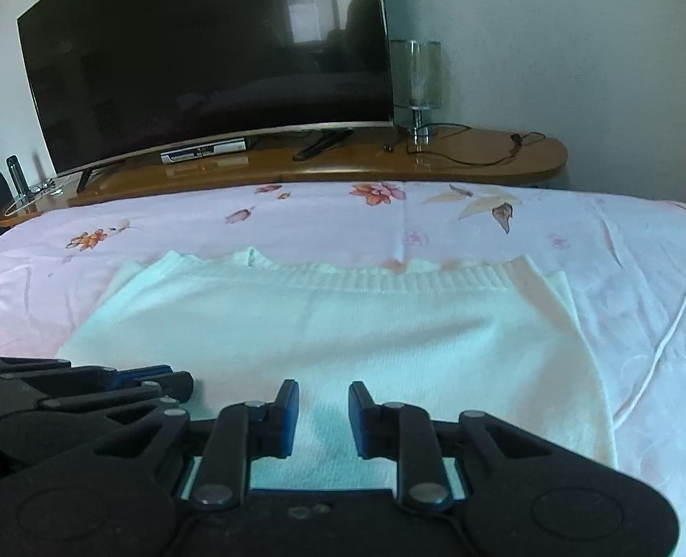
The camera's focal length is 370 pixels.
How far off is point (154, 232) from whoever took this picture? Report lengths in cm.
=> Depth: 41.5 cm.
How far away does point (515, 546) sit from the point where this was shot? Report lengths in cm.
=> Maybe 3.9 cm.
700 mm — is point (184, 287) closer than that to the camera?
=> yep
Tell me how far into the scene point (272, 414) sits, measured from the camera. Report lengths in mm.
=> The depth is 100 mm.
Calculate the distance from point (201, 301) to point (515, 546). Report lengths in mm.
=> They're about 282 mm apart.
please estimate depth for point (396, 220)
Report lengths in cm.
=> Approximately 38.3 cm.
